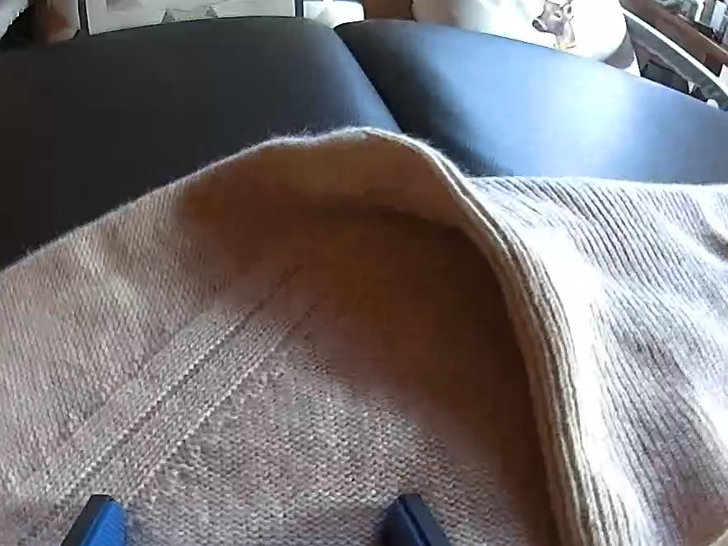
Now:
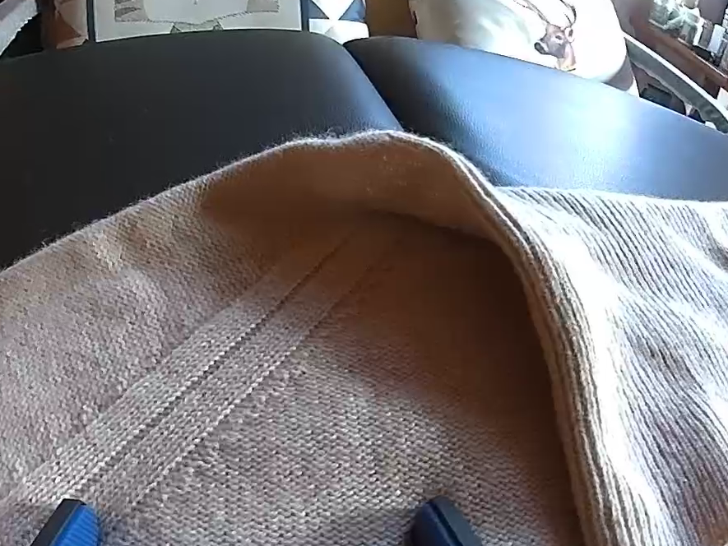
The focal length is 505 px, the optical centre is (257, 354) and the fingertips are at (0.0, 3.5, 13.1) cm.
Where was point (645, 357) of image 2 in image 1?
[631, 352]
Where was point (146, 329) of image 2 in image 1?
[128, 335]
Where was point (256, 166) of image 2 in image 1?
[233, 167]
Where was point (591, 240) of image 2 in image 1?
[577, 231]
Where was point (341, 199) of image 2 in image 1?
[320, 196]
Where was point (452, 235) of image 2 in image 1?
[432, 229]
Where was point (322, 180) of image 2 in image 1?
[300, 178]
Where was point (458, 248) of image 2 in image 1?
[439, 243]
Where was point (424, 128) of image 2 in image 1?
[414, 115]
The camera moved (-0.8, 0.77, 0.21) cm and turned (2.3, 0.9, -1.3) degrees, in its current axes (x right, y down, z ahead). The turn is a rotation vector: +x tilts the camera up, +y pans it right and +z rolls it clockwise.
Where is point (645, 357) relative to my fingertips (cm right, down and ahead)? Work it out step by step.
Same point in image 1: (631, 352)
Lens distortion: too large to triangulate
Depth by eye ≈ 12.1 cm
Right of the camera ≈ 11.9 cm
Down from the camera ≈ 0.1 cm
From the fingertips = (right, down, depth) - fingertips = (11.9, 0.1, 12.1) - (0.0, 3.5, 13.1) = (11.9, -3.4, -1.0) cm
Between the fingers? no
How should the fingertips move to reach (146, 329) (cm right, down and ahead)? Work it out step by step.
Same point in image 1: (128, 335)
Lens distortion: small
Without the rotation = (128, 335) rotated by (-2.3, -0.9, 1.3) degrees = (120, 352)
Parallax in x = 120 - 146 = -26 px
Pixels from centre = 120 - 257 = -137 px
Depth = (focal length · move right - pixels from centre · move ahead) / parallax = (505 · (-0.8) - (-137) · 0.21) / (-26) = (-404 - (-28.77)) / (-26) = -375.23 / (-26) = 14.4 cm
Right of the camera = (x - centre x) · depth / focal length = (146 - 257) · 14.4 / 505 = -3.2 cm
Down from the camera = (y - centre y) · depth / focal length = (329 - 354) · 14.4 / 505 = -0.7 cm
From the fingertips = (right, down, depth) - fingertips = (-3.2, -0.7, 14.4) - (0.0, 3.5, 13.1) = (-3.2, -4.2, 1.3) cm
Between the fingers? no
